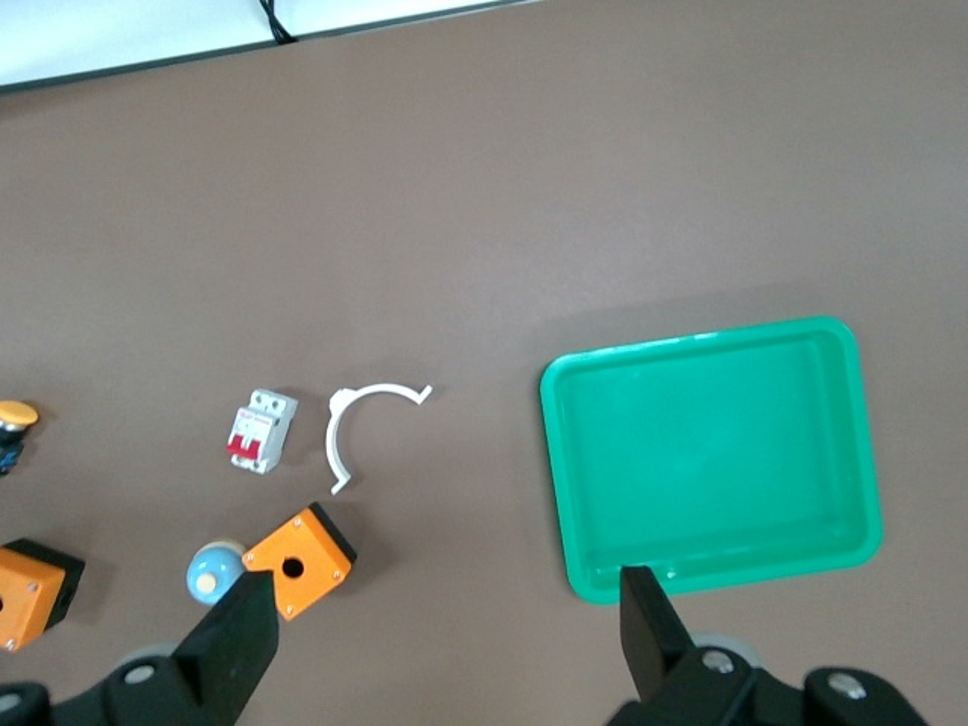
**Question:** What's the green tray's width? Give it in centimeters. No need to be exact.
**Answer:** About 33 cm

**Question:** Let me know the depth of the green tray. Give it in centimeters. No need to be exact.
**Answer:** About 63 cm

